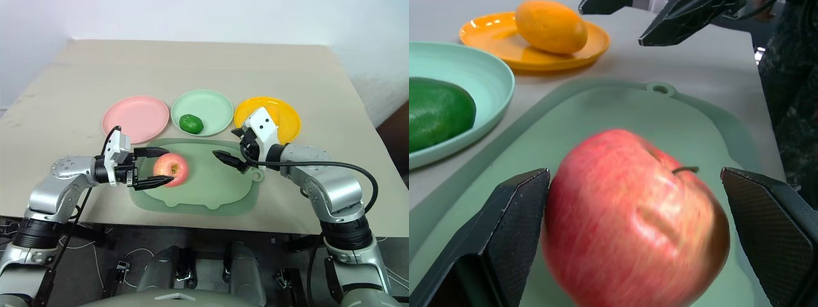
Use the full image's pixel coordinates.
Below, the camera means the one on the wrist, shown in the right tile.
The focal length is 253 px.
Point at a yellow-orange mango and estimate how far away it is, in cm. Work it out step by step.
Position in the image: (551, 25)
Opposite edges: (516, 24), (587, 30)
Span in pixels = sqrt((587 - 516)^2 + (30 - 24)^2) = 71 px
Physical span: about 9.0 cm
Depth = focal length * physical span / span in pixels = 253 * 9.0 / 71 = 32.1 cm
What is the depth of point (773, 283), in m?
0.069
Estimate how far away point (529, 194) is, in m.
0.082
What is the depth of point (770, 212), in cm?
7.0
